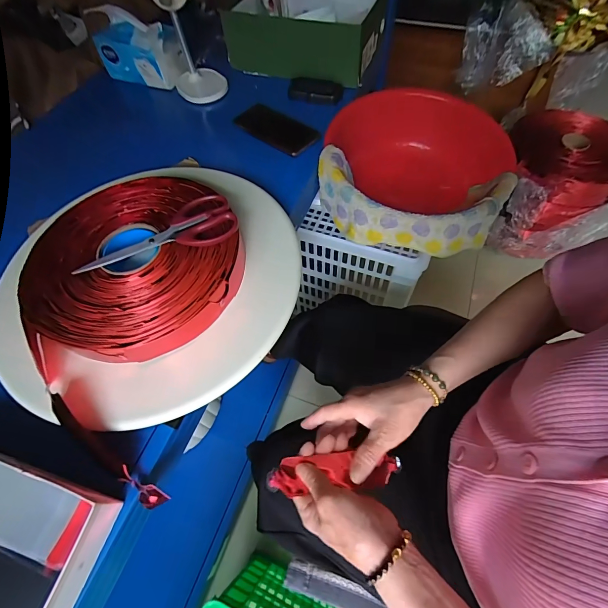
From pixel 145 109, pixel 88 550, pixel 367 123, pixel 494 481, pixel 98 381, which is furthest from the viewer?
pixel 145 109

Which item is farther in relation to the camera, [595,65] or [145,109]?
[595,65]

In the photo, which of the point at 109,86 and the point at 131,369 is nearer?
the point at 131,369

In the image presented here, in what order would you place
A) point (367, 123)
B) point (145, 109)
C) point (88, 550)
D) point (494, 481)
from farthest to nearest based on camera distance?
1. point (145, 109)
2. point (367, 123)
3. point (88, 550)
4. point (494, 481)

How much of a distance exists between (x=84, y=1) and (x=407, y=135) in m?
1.095

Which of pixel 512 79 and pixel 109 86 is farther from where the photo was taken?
pixel 512 79

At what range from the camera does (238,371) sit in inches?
15.14

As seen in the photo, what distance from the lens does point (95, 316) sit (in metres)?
0.377

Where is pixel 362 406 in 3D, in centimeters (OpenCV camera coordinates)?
(6.1, 10.7, 34.6)

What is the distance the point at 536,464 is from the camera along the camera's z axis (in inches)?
8.47

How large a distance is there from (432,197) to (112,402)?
0.690 meters

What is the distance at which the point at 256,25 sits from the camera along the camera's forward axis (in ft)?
2.201

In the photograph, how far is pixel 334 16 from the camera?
2.448 feet

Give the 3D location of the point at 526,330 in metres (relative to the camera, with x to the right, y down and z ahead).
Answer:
(0.235, 0.028, 0.349)

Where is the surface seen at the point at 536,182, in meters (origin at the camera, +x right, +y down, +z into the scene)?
(0.696, -0.365, 0.990)

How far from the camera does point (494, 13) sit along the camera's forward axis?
1068 millimetres

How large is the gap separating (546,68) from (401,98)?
2.640 feet

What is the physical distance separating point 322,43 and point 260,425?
912 mm

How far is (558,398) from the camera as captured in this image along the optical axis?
217 millimetres

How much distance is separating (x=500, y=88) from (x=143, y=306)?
128.7cm

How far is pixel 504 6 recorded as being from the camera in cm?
104.4

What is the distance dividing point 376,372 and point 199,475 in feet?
1.831

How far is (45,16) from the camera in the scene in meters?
1.051
